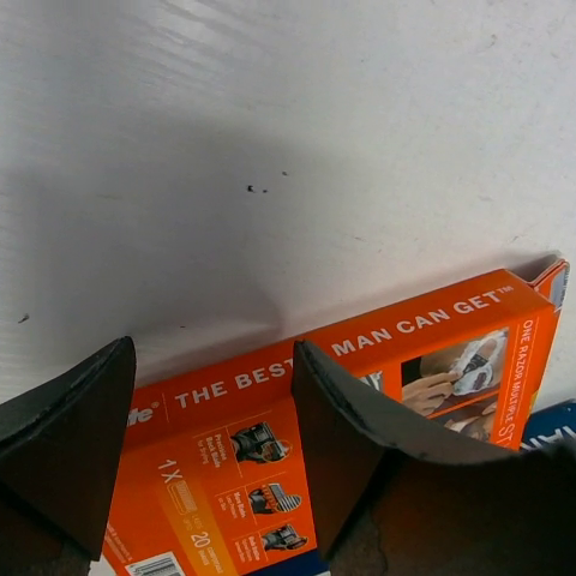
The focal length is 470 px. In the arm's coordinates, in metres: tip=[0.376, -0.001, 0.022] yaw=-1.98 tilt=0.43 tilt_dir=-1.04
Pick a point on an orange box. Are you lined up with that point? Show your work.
Orange box: at (211, 501)
Spot straight below the gripper: (209, 331)
Error right in the image: about -0.006 m
Error up in the image: about -0.057 m
Image right, in the arm's axes = (cos(yaw), sin(yaw)) = (cos(-1.98), sin(-1.98)) = (-0.398, -0.917)
Image up, in the arm's axes = (-sin(yaw), cos(yaw)) = (0.917, -0.398)
Move = error right * image right + error up * image up = -0.006 * (-0.398, -0.917) + (-0.057) * (0.917, -0.398) = (-0.050, 0.028) m
New position = tip + move = (0.376, -0.001) + (-0.050, 0.028) = (0.326, 0.027) m
Distance to move = sqrt((-0.050)^2 + 0.028^2) = 0.057 m
Lined up (within 0.02 m)? 0.057 >= 0.02, so no
